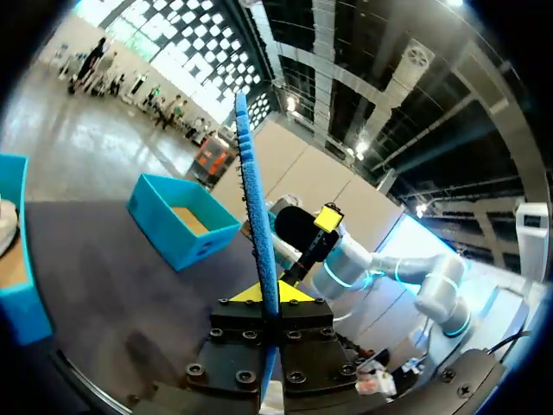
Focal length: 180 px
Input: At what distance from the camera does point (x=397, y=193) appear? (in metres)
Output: The camera is 6.095 m from point (x=397, y=193).
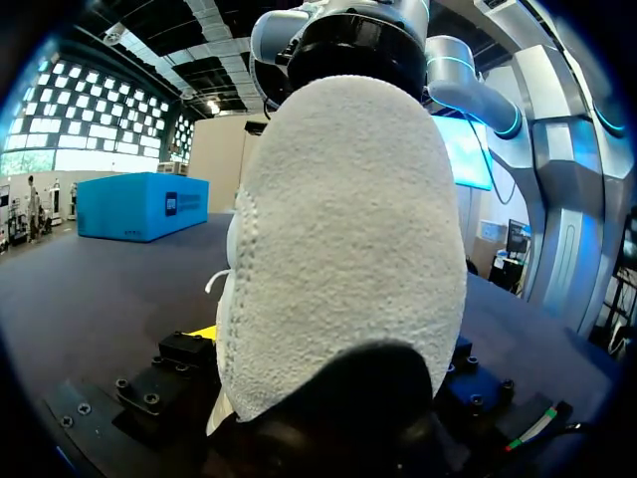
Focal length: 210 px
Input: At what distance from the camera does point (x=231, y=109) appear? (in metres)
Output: The camera is 5.254 m from point (x=231, y=109).
